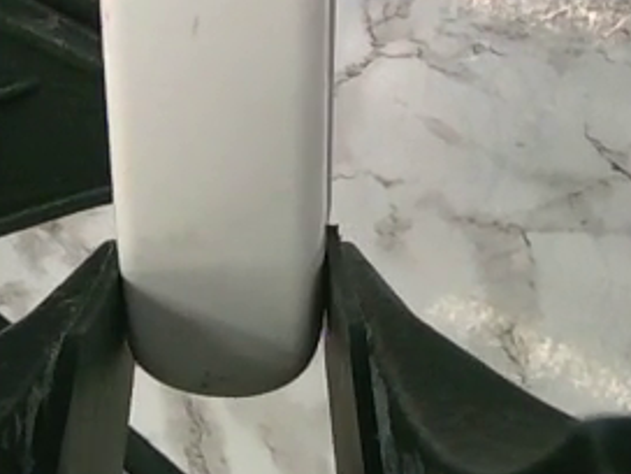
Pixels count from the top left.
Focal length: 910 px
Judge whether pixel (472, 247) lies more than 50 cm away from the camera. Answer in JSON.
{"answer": false}

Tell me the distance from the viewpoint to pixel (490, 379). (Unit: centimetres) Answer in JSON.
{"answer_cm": 9.2}

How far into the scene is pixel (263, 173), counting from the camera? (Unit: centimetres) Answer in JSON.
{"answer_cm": 11.9}

